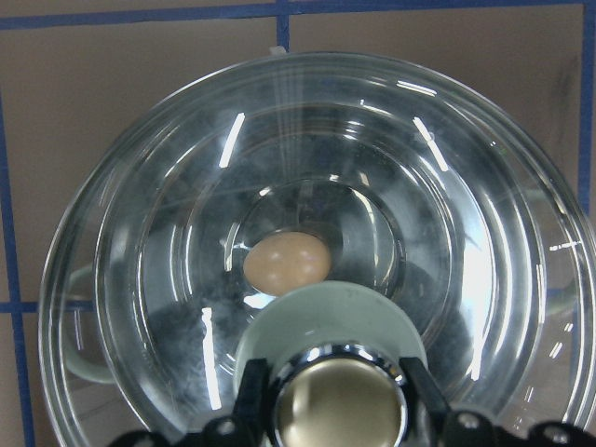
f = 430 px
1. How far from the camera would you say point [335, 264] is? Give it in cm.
29.1 centimetres
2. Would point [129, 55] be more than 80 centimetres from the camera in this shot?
nope
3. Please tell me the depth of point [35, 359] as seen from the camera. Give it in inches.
15.0 inches
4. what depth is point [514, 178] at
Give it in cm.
20.6 centimetres
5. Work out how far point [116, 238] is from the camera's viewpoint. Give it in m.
0.206 metres
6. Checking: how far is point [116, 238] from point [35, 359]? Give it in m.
0.257 metres
